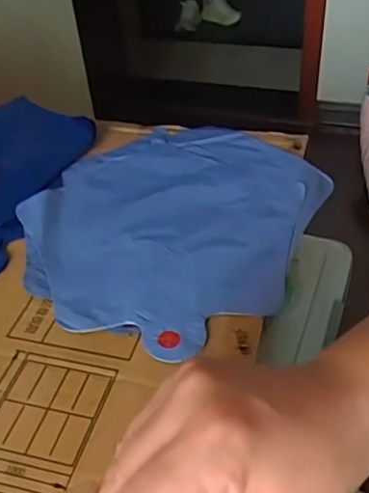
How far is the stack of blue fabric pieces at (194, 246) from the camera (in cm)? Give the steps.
Edges: (17, 207), (322, 205)
Physical size ≈ 25.6 cm
Apparent size = sqrt((322 - 17)^2 + (207 - 205)^2) = 305 px
Focal length ≈ 570 px
Distance = focal length * physical size / apparent size = 570 * 25.6 / 305 = 47.8 cm
